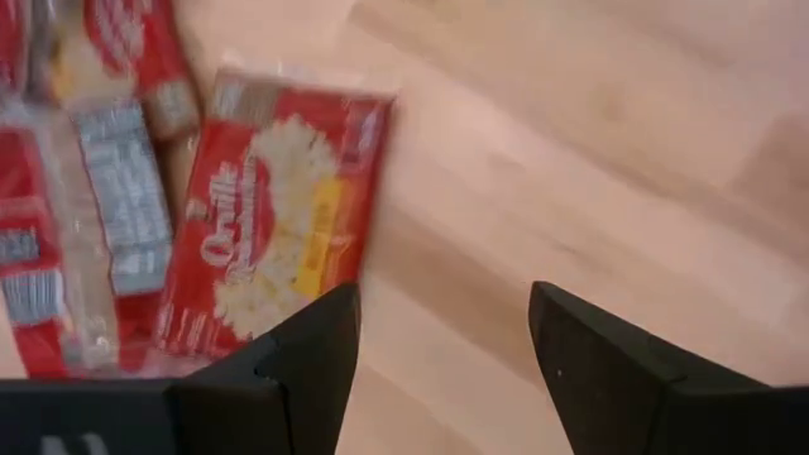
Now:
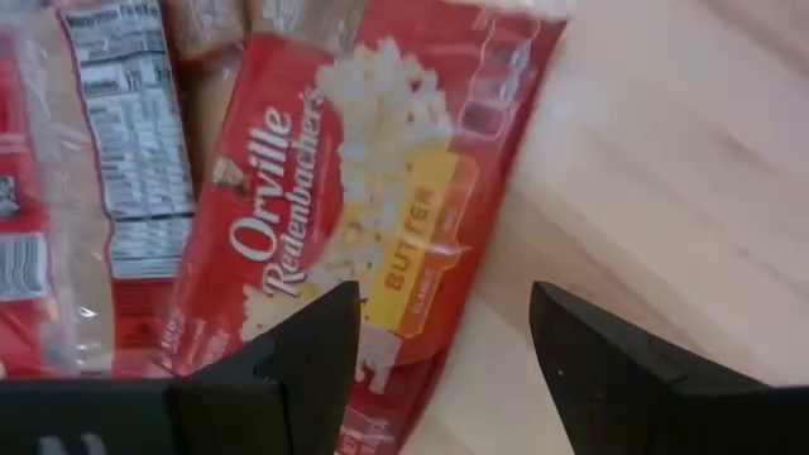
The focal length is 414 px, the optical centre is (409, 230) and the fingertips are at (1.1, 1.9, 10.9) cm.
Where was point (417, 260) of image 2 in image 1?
[324, 249]
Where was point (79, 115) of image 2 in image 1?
[84, 181]
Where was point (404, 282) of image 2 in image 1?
[318, 264]
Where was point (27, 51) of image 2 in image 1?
[45, 141]
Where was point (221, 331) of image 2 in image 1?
[200, 316]
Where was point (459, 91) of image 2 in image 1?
[338, 143]
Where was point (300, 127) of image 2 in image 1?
[242, 174]
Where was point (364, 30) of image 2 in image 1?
[278, 112]
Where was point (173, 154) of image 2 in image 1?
[155, 200]
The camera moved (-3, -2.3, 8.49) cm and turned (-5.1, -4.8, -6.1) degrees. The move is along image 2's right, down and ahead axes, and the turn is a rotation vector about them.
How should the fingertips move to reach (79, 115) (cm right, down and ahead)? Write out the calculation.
In image 1: (84, 181)
Lens distortion: small
Corrected for the turn = (84, 181) rotated by (5.1, 4.8, 6.1) degrees = (140, 116)
Disparity in x = 140 - 79 = 61 px
Pixels from centre = 140 - 409 = -269 px
Depth = (focal length * move right - pixels from centre * move ahead) / disparity = (414 * (-3) - (-269) * 8.49) / 61 = (-1242 - (-2283.81)) / 61 = 1041.81 / 61 = 17.1 cm
Right of the camera: about -13.9 cm
Down from the camera: about -4.8 cm
From the fingertips = (right, down, depth) - fingertips = (-13.9, -4.8, 17.1) - (1.1, 1.9, 10.9) = (-15.0, -6.7, 6.2) cm
Is that point where the fingertips would close? no
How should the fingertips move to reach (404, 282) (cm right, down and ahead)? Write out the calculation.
In image 1: (318, 264)
Lens distortion: small
Corrected for the turn = (318, 264) rotated by (5.1, 4.8, 6.1) degrees = (353, 219)
Disparity in y = 219 - 282 = -63 px
Pixels from centre = 219 - 230 = -11 px
Depth = (focal length * move down - pixels from centre * move ahead) / disparity = (414 * (-2.3) - (-11) * 8.49) / (-63) = (-952.2 - (-93.39)) / (-63) = -858.81 / (-63) = 13.6 cm
Right of the camera = (x - centre x) * depth / focal length = (404 - 409) * 13.6 / 414 = -0.2 cm
Down from the camera = (y - centre y) * depth / focal length = (282 - 230) * 13.6 / 414 = 1.7 cm
From the fingertips = (right, down, depth) - fingertips = (-0.2, 1.7, 13.6) - (1.1, 1.9, 10.9) = (-1.3, -0.2, 2.7) cm
Is that point where the fingertips would close? no
